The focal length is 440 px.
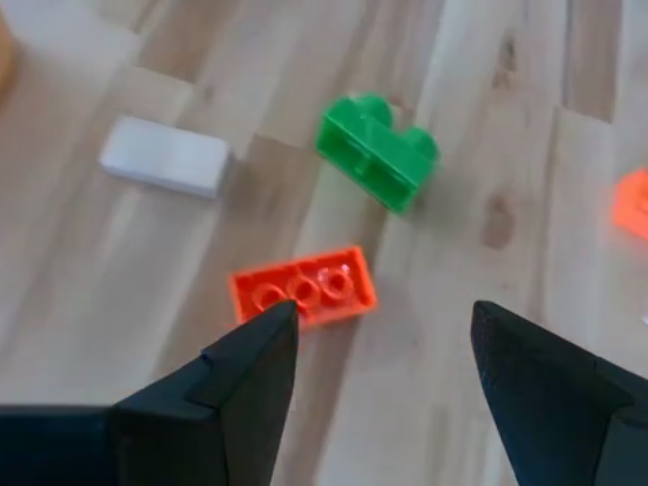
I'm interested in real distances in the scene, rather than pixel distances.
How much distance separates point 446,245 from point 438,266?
0.014 m

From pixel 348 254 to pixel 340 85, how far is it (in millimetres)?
118

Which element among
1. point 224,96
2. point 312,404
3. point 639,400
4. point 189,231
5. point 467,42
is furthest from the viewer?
point 467,42

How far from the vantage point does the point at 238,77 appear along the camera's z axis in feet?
0.878

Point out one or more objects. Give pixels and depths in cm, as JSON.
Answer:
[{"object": "green block", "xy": [377, 146], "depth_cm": 22.5}, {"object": "red block", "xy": [303, 288], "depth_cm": 21.1}]

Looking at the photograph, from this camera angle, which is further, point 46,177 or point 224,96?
point 224,96

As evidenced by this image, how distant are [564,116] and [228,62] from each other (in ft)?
0.719

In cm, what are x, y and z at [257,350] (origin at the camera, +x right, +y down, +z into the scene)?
(-1.2, 1.9, 7.8)

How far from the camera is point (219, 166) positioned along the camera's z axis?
0.759ft

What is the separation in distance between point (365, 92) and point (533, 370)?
229 mm

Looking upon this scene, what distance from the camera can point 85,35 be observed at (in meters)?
0.267

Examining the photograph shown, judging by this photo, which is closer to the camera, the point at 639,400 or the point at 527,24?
the point at 639,400

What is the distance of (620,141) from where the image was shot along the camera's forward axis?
0.277m

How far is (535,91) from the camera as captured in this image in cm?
28.4

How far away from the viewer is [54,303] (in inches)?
8.53

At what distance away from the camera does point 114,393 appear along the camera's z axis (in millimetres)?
205

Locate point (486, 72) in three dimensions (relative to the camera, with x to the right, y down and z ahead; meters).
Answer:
(0.109, -0.114, 0.286)

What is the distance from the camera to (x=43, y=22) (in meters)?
0.267
